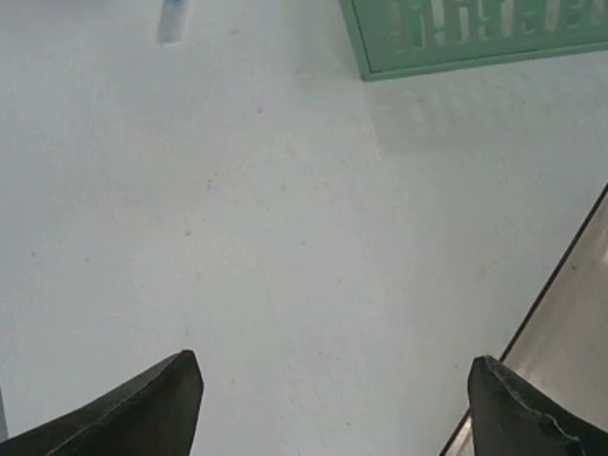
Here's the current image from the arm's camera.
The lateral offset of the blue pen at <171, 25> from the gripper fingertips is 13 cm left.
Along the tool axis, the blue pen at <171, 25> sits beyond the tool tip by 34 cm.
